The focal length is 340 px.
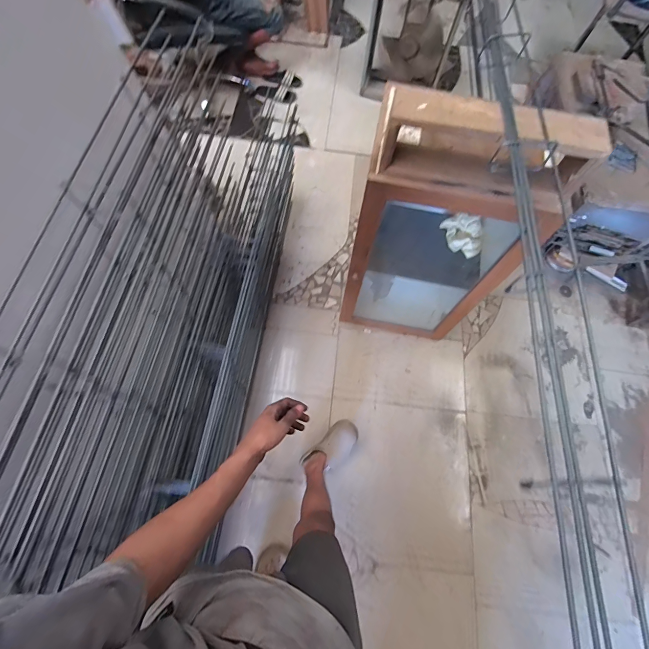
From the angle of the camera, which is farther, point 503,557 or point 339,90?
point 339,90

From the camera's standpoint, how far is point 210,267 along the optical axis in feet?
3.486

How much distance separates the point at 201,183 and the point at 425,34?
1.930m

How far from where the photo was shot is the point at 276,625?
0.449 m

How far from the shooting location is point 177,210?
942 millimetres

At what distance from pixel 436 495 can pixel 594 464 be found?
27.45 inches

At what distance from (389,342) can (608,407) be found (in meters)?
1.029

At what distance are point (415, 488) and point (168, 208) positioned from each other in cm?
138.8

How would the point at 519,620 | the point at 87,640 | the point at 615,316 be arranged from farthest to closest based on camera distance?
1. the point at 615,316
2. the point at 519,620
3. the point at 87,640

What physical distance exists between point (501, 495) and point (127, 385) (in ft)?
4.821

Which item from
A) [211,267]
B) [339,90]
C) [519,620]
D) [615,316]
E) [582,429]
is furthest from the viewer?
[339,90]

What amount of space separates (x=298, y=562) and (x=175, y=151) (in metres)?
1.036

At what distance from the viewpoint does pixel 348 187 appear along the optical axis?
204.7cm

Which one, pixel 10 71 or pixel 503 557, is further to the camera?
pixel 503 557

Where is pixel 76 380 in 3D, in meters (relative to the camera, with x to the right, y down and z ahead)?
(-0.508, 0.114, 0.699)

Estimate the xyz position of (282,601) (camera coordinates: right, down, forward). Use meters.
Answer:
(-0.064, 0.418, 0.516)

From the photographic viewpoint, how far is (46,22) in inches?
31.91

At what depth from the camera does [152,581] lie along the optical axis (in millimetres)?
392

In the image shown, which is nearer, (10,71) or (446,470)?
(10,71)

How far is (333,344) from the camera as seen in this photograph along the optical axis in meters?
1.623

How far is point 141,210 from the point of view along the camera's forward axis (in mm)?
825

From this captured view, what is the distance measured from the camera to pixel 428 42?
2082mm

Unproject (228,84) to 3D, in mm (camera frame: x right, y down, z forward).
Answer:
(-634, -1587, 2266)
